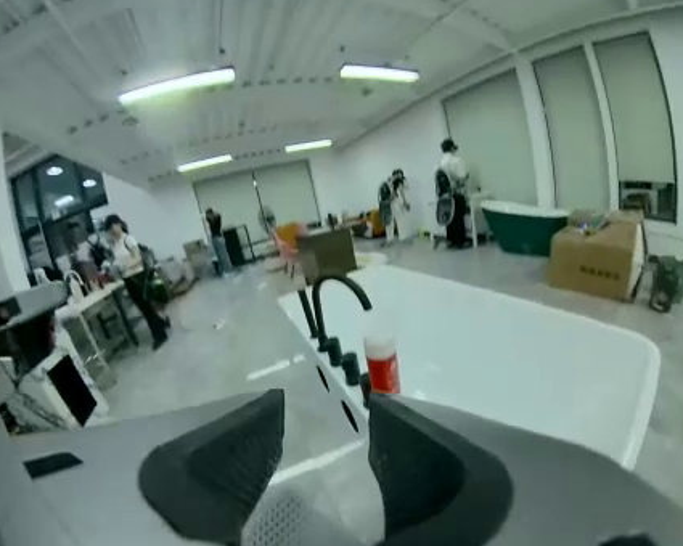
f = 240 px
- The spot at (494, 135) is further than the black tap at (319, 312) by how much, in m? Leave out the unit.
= 2.57
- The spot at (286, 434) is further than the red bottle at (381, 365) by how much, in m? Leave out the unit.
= 0.67
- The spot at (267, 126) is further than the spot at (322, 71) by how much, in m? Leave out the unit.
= 1.49
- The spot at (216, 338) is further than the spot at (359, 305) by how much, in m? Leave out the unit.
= 1.23
